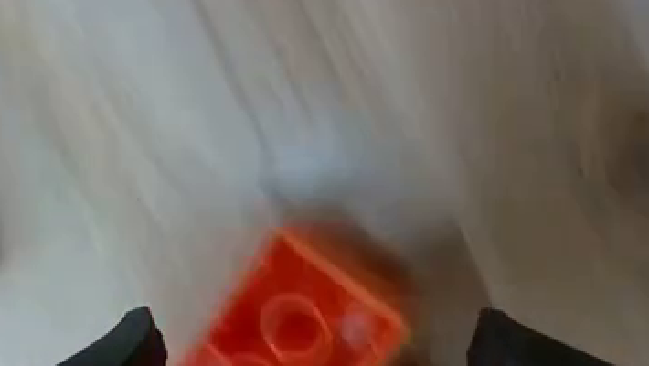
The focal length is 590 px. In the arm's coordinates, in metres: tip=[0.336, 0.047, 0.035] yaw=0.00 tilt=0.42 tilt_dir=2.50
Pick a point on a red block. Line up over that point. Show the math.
Red block: pixel (304, 337)
Going straight down, the gripper lands at: (321, 336)
Gap right in the picture ≈ -0.003 m
Gap up in the picture ≈ -0.001 m
Picture right, in the arm's axes = (cos(yaw), sin(yaw)) = (cos(0.00), sin(0.00)) = (1.000, 0.000)
Picture up, in the arm's axes = (-sin(yaw), cos(yaw)) = (0.000, 1.000)
Move = gap right × picture right + gap up × picture up = -0.003 × (1.000, 0.000) + (-0.001) × (0.000, 1.000) = (-0.003, -0.001) m
Target = tip + move = (0.336, 0.047) + (-0.003, -0.001) = (0.333, 0.046) m
Length of the move = √((-0.003)² + (-0.001)²) = 0.003 m
Lined up already (within 0.02 m)? 0.003 < 0.02, so yes
